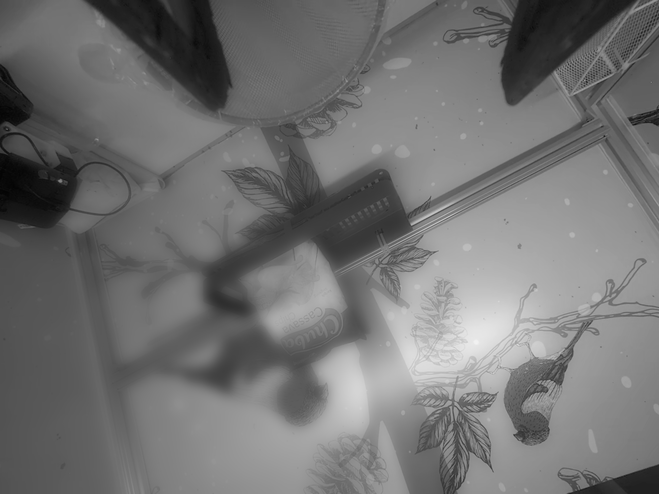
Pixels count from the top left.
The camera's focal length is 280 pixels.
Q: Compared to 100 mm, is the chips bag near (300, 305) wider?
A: Yep
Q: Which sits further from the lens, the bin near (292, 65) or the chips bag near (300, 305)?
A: chips bag
